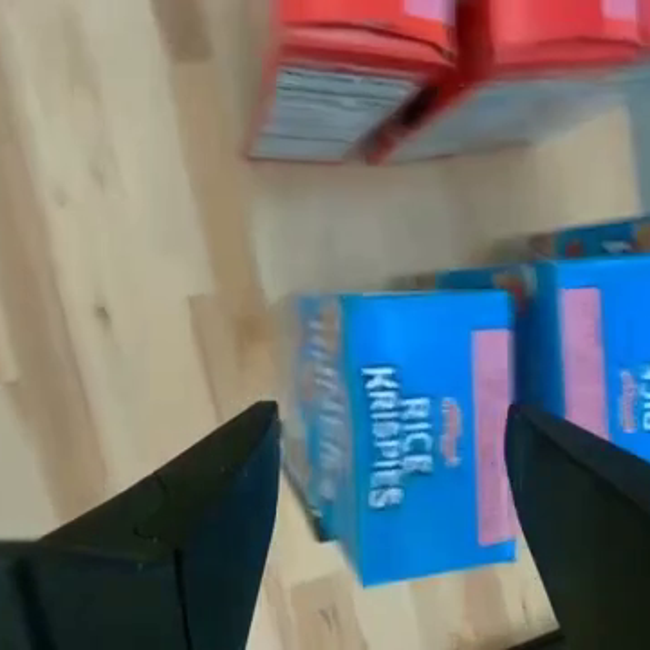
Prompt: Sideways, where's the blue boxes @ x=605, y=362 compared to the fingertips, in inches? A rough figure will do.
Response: right 2 in

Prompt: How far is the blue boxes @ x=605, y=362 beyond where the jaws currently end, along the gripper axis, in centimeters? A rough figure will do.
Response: 4 cm

